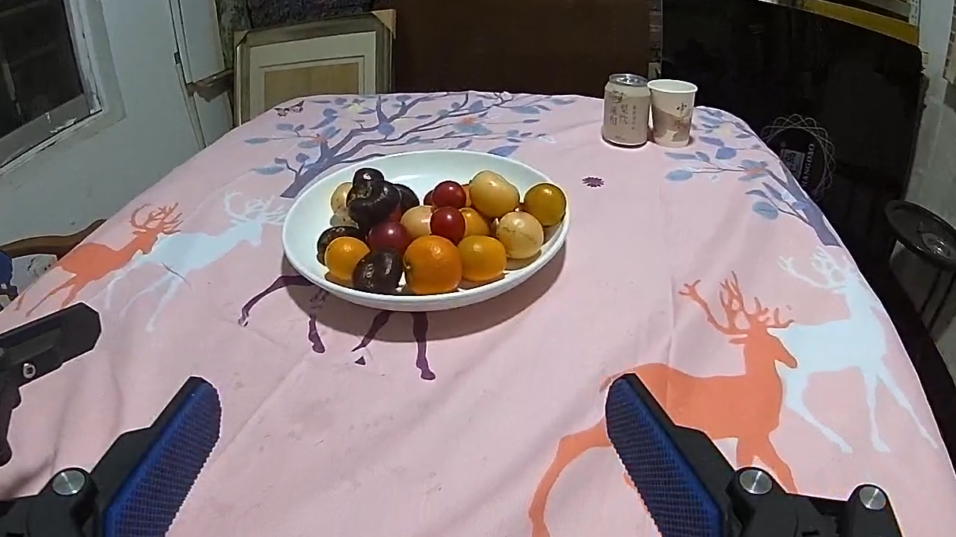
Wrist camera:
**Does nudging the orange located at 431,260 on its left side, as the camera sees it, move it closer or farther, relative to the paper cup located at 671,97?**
Closer.

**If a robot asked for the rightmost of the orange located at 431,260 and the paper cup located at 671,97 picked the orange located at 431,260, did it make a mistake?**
Yes.

